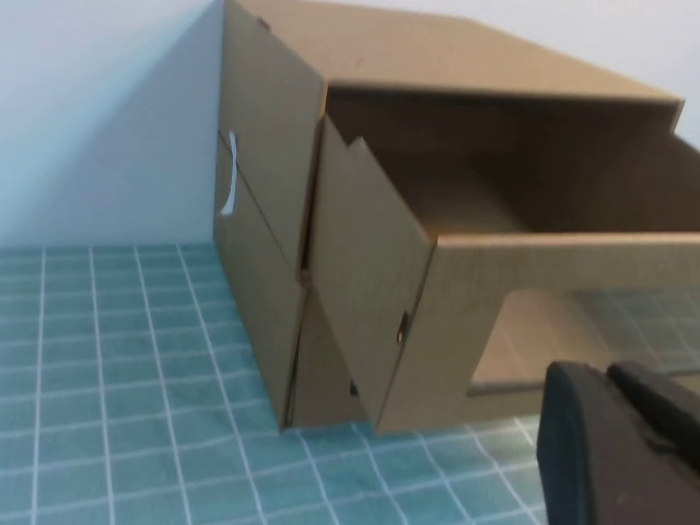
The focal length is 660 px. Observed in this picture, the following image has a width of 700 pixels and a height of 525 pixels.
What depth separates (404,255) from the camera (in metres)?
0.31

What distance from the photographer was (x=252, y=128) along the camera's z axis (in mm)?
556

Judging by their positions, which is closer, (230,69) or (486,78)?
(486,78)

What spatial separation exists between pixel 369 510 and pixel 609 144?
0.34 m

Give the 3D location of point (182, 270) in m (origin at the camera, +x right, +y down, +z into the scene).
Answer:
(-0.173, -0.001, 0.713)

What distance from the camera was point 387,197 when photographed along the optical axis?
1.060 feet

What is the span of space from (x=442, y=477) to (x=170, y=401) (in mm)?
221

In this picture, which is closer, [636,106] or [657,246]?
[657,246]

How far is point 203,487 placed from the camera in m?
0.46

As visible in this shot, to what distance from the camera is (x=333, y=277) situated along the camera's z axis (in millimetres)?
406

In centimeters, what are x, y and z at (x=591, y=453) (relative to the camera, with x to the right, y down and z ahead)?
(3.1, 2.3, 8.3)

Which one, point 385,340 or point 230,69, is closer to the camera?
point 385,340

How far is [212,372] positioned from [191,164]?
256mm

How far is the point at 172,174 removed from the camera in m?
0.72

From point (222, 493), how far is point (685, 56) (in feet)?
2.62

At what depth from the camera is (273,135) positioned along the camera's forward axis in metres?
0.49

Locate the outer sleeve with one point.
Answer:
(438, 49)

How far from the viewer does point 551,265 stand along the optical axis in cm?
31.8
